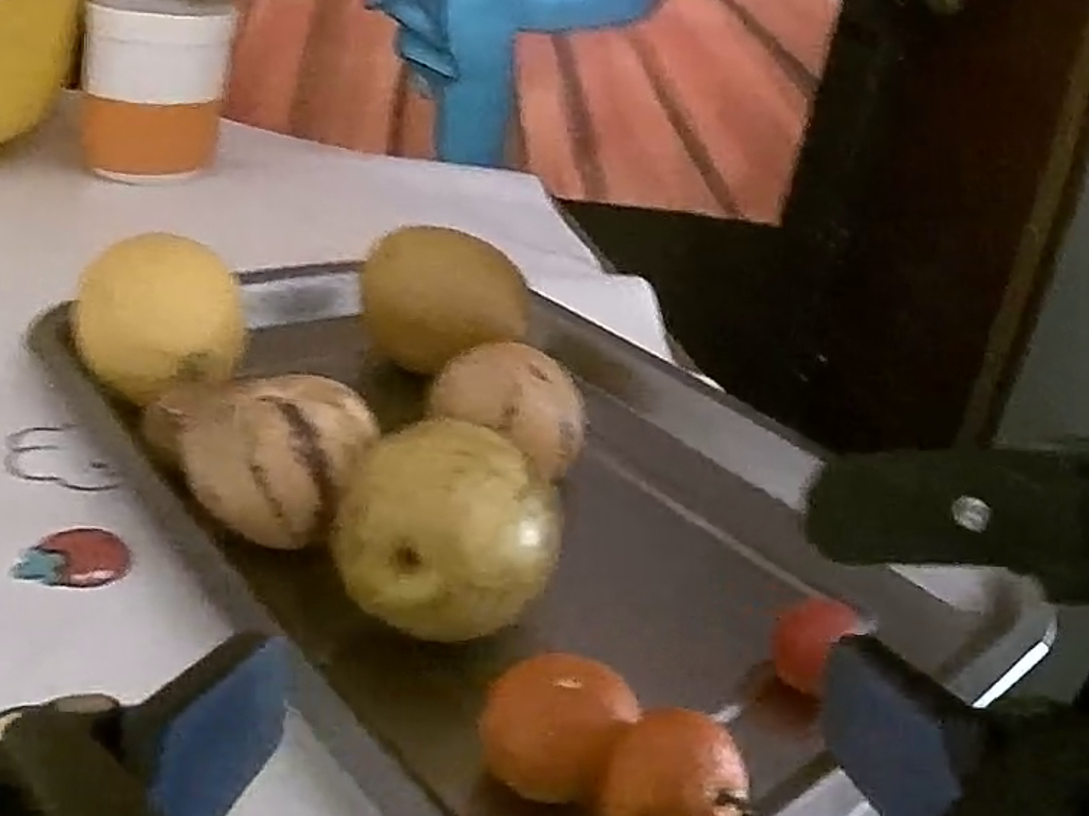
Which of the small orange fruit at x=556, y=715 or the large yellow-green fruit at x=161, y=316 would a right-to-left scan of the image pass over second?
The large yellow-green fruit

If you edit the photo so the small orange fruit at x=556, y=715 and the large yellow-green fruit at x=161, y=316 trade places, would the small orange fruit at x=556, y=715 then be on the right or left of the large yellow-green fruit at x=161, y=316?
Left

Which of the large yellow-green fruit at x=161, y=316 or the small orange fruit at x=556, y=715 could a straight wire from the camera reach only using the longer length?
The large yellow-green fruit

